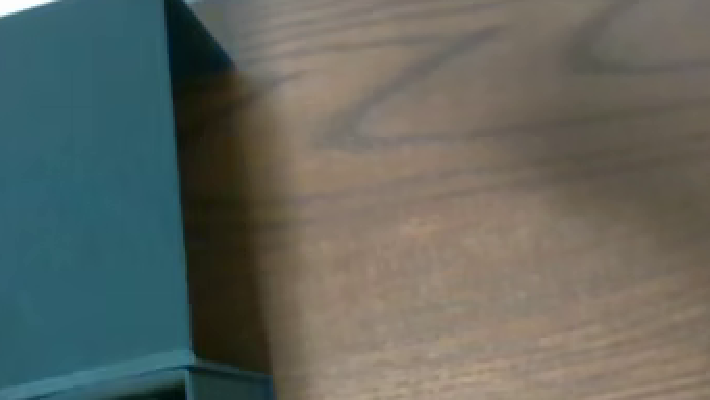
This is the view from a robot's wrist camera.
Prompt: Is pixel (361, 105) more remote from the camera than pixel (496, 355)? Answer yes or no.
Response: yes

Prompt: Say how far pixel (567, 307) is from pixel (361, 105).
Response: ~154 millimetres

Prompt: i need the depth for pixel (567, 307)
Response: ~311 millimetres

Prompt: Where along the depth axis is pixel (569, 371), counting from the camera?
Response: ~302 millimetres

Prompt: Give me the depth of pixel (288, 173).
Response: ~371 millimetres

